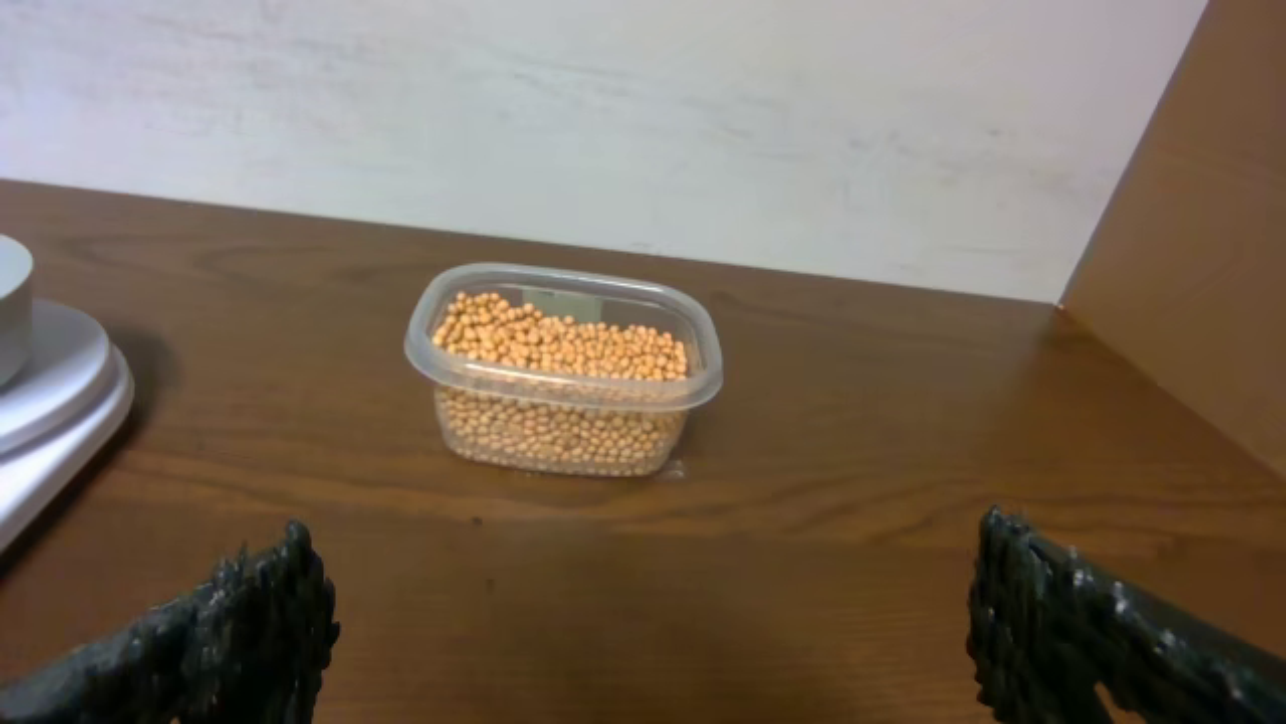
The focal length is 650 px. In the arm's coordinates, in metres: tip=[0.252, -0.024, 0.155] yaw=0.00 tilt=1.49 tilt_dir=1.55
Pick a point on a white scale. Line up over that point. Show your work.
White scale: at (69, 391)
Going straight down, the gripper lands: below the picture
Error right in the picture ≈ -0.242 m
Error up in the picture ≈ 0.180 m
Picture right, in the arm's axes = (cos(yaw), sin(yaw)) = (cos(0.00), sin(0.00)) = (1.000, 0.000)
Picture up, in the arm's axes = (-sin(yaw), cos(yaw)) = (0.000, 1.000)
Move = error right × picture right + error up × picture up = -0.242 × (1.000, 0.000) + 0.180 × (0.000, 1.000) = (-0.242, 0.180) m
New position = tip + move = (0.252, -0.024) + (-0.242, 0.180) = (0.010, 0.156) m
Length of the move = √((-0.242)² + 0.180²) = 0.302 m
Lined up already (within 0.02 m)? 0.302 ≥ 0.02, so no
